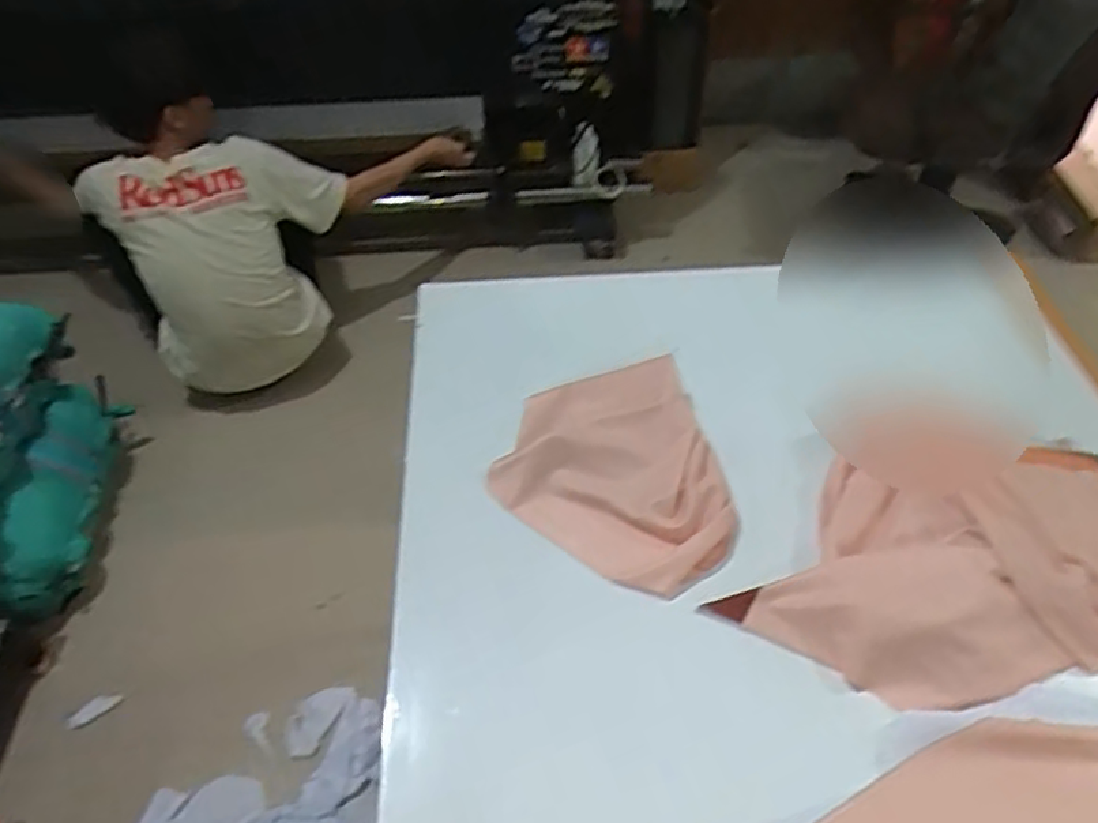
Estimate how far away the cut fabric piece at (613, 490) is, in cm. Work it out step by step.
Edge pixels: (571, 382), (667, 598)
Actual size: about 24.1 cm
Size in the image = sqrt((667 - 571)^2 + (598 - 382)^2) = 236 px
Focal length: about 780 px
Depth = focal length * actual size / size in the image = 780 * 24.1 / 236 = 79.7 cm
